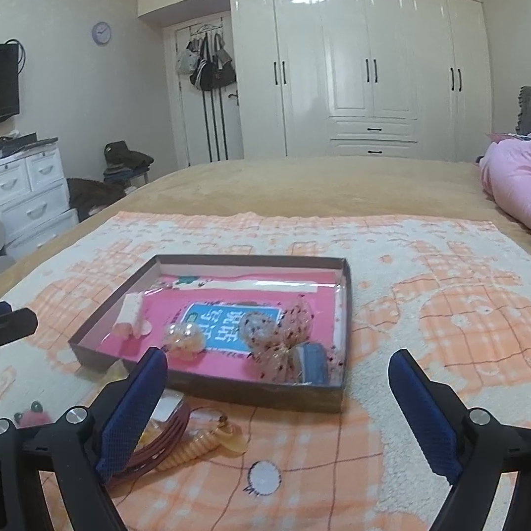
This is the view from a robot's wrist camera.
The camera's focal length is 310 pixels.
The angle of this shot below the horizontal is 27 degrees.
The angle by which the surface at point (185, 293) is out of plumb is 89 degrees.
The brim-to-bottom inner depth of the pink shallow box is 0.027 m.
